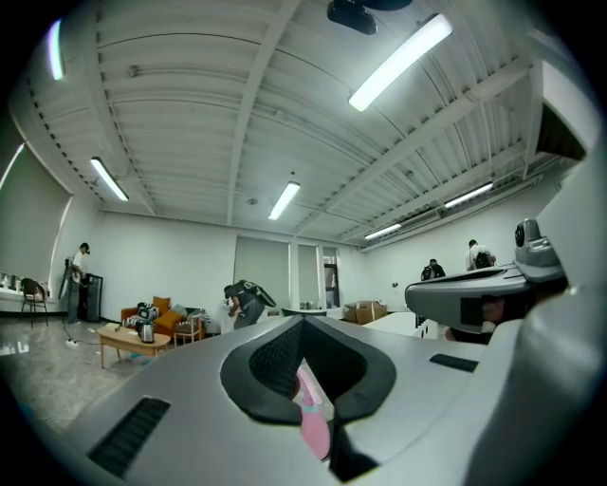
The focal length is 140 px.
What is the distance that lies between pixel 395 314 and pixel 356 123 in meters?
2.952

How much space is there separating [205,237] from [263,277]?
5.848 feet

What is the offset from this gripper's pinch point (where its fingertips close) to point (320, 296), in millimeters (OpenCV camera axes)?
(528, 1630, 4252)

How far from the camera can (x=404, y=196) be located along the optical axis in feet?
8.733

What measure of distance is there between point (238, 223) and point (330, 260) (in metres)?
3.285

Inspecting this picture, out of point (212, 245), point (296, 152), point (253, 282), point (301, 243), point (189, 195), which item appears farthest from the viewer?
point (301, 243)

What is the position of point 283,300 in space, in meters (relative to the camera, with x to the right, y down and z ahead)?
(-0.555, 1.580, 3.800)

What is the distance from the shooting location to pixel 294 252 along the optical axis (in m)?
4.278

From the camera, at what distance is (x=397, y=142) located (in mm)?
1516

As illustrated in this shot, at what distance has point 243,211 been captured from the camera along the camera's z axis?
3135 millimetres

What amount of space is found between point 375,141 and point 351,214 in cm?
206.7

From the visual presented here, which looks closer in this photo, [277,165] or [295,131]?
[295,131]

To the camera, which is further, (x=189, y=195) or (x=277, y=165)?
(x=189, y=195)

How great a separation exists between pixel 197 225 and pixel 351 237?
442.6cm

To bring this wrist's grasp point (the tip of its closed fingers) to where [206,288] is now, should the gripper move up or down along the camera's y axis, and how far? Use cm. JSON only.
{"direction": "down", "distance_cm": 96.2}

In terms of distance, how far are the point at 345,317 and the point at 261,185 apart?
14.394 ft

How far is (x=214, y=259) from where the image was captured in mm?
3091

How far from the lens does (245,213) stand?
3.234 metres

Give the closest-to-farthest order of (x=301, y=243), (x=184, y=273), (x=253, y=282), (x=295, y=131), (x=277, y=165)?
(x=295, y=131)
(x=277, y=165)
(x=184, y=273)
(x=253, y=282)
(x=301, y=243)

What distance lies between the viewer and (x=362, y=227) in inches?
159.68

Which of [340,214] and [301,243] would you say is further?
[301,243]

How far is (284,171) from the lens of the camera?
2091 mm

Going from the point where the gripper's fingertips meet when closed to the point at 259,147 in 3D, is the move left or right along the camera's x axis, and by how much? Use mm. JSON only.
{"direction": "left", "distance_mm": 583}

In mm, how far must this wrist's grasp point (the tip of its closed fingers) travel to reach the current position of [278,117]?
1832

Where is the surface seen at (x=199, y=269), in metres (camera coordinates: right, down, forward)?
(-2.377, 0.589, 2.859)

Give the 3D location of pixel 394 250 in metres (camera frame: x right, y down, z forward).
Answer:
(3.194, 0.233, 4.551)

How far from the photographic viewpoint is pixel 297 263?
13.867 ft
